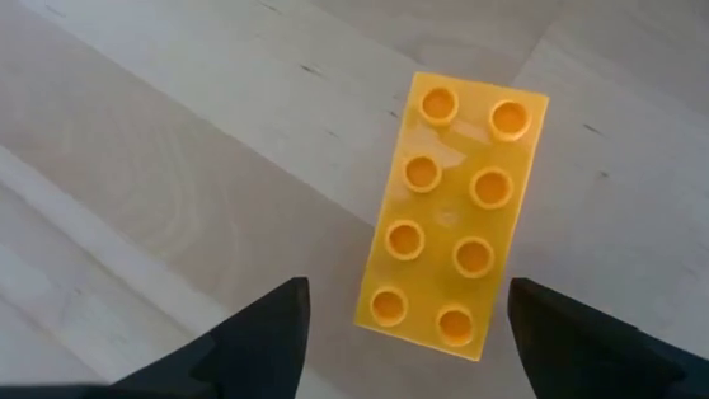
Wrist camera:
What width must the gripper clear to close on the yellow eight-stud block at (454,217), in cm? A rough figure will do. Just about 3 cm.
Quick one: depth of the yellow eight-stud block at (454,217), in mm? Around 94 mm.
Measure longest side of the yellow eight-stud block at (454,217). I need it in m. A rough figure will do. Around 0.06 m long.
